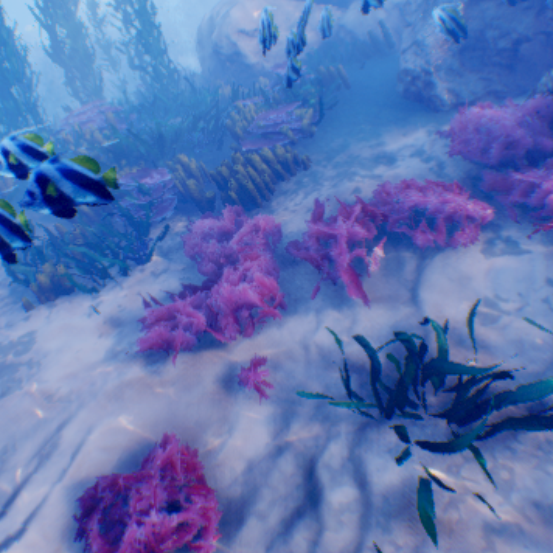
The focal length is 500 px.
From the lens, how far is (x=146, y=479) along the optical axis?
443 cm

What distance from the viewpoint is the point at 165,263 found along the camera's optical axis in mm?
7984

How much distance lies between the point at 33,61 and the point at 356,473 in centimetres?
2813

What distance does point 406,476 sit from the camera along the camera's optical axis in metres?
4.24

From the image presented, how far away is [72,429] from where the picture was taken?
5.32 m

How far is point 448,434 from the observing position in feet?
14.6

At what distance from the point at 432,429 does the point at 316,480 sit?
3.54 feet

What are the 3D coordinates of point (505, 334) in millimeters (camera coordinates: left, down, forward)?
(-2167, 517, 5088)

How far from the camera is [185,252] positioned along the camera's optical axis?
25.4 ft

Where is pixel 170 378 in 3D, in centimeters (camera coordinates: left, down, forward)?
(121, 110, 562)

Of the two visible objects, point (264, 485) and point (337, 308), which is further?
point (337, 308)

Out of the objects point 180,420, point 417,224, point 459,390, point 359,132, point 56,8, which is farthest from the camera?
point 56,8

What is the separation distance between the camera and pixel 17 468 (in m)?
5.05

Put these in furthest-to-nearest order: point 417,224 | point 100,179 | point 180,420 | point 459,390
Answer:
point 417,224 → point 180,420 → point 459,390 → point 100,179

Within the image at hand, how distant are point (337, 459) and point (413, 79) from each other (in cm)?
692

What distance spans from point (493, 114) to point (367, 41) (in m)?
6.26

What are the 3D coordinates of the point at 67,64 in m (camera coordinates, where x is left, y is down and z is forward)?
(5.49, -5.57, 12.02)

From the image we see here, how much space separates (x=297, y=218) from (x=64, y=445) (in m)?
4.31

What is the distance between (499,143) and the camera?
6.48 meters

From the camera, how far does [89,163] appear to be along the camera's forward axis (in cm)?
334

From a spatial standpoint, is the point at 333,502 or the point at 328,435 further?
the point at 328,435

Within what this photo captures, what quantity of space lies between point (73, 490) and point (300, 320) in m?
2.84
